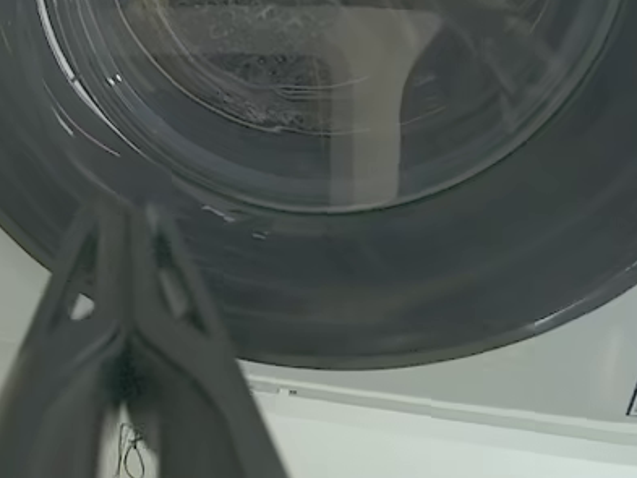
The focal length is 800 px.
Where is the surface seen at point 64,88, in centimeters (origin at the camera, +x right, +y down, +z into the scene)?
(-15.4, -9.0, 46.4)

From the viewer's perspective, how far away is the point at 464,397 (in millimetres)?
543

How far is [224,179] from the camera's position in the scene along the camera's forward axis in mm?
507

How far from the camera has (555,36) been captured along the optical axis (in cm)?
45.9

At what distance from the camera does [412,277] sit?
0.496 m

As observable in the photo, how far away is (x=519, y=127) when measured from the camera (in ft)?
1.581

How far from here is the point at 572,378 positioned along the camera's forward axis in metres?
0.527

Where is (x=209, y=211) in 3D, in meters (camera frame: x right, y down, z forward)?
(-0.067, -0.016, 0.501)

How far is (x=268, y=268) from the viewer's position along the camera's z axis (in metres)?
0.497

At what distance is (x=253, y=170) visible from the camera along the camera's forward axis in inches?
20.09

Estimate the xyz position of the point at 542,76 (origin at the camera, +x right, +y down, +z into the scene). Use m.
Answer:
(0.121, -0.090, 0.469)

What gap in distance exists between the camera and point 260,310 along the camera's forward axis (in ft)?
1.620
